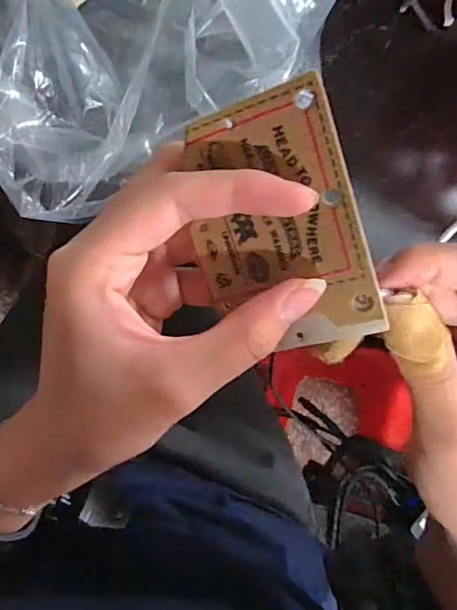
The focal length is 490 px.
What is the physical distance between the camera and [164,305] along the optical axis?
196mm

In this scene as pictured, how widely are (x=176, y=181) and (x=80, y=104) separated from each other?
170 mm

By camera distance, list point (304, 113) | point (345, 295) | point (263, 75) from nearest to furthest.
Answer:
point (304, 113)
point (345, 295)
point (263, 75)

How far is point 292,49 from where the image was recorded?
0.26 m

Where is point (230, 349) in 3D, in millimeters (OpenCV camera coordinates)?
(0, 14, 159)

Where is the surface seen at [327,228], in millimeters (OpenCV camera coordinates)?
(30, -24, 162)

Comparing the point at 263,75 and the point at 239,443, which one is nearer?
the point at 263,75

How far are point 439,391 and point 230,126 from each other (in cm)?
11.2

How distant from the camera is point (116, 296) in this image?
0.501 ft

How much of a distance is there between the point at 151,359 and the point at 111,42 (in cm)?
25.3

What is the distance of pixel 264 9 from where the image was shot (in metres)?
0.25

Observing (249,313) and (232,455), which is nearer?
(249,313)

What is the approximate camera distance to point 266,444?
478 millimetres

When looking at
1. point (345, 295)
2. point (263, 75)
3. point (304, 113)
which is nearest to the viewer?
point (304, 113)

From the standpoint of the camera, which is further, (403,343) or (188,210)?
(403,343)

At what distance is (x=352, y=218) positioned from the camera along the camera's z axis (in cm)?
15.9

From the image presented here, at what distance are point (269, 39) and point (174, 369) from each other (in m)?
0.19

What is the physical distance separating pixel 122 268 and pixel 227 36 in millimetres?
180

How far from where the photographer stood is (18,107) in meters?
0.25

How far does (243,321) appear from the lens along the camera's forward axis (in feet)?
0.53

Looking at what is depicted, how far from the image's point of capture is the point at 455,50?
0.41 m

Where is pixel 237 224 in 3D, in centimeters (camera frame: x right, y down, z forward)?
(0.2, -2.7, 16.7)

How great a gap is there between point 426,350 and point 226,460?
318 millimetres
